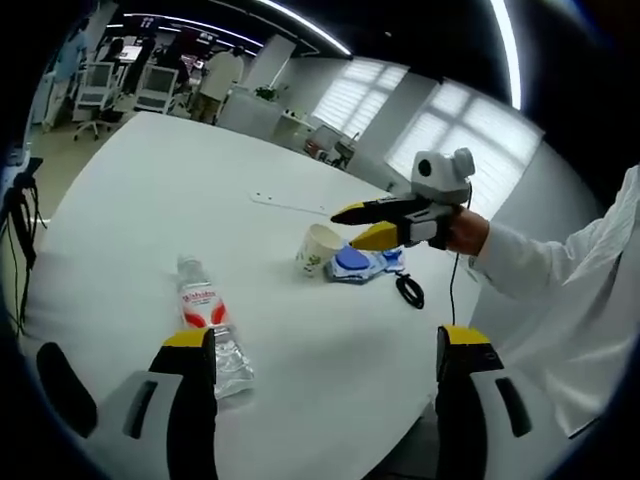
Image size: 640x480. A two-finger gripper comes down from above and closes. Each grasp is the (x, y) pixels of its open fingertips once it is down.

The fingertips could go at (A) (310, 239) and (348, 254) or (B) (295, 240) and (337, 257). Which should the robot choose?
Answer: B

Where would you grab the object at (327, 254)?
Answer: [[297, 234], [337, 263]]

